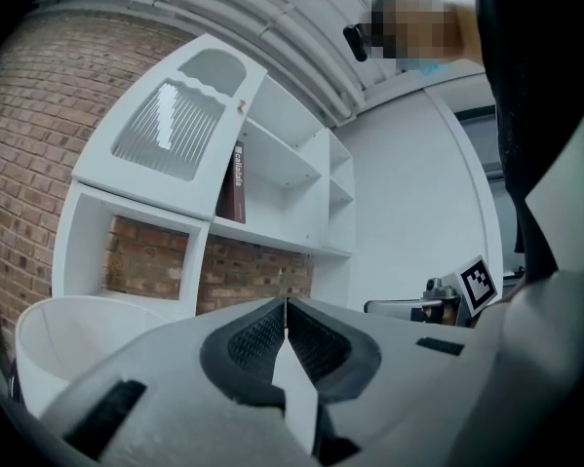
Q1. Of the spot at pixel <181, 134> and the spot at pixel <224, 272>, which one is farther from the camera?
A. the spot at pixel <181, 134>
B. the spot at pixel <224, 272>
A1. B

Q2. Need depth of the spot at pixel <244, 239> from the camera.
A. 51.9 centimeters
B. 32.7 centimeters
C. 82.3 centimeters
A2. A

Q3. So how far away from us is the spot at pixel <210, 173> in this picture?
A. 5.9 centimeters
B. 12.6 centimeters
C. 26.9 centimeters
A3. C

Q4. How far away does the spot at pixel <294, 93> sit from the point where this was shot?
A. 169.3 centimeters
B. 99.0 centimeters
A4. B

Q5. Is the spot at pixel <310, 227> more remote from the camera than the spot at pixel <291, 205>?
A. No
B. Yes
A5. A

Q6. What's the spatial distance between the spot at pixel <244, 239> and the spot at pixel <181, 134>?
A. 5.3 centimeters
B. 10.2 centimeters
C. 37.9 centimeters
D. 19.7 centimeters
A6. C

